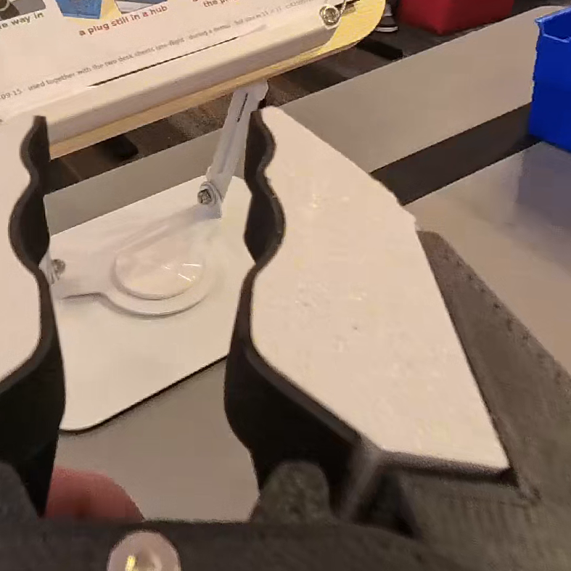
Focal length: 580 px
Query: Checking: how far is the spot at pixel [284, 490] from my camera right now?
Result: 6.5 centimetres
Query: Which is more close to camera, the spot at pixel [569, 173] or the spot at pixel [39, 440]?
Result: the spot at pixel [39, 440]
Query: Estimate how far from the lens the spot at pixel [310, 138] is.
Result: 11.4 centimetres
Query: What is the true 3D distance from the spot at pixel [569, 173] to the spot at pixel [284, 490]?
Result: 51.4 centimetres
